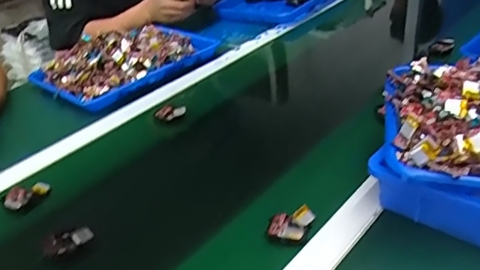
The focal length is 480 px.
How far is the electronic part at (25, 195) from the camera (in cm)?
63.0
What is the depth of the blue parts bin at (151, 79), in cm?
96.7
